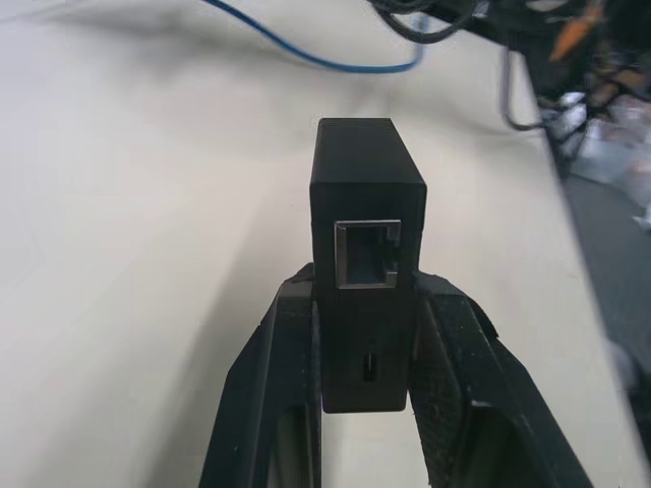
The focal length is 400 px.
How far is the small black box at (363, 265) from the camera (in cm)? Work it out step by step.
Actual size ~ 1.9 cm
Opposite edges: (314, 265), (417, 265)
Size in pixels = 417 - 314 = 103 px
Distance from the camera = focal length * actual size / size in pixels = 400 * 1.9 / 103 = 7.4 cm
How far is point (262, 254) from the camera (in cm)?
19.6
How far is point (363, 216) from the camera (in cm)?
7.3
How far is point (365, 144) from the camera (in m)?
0.095
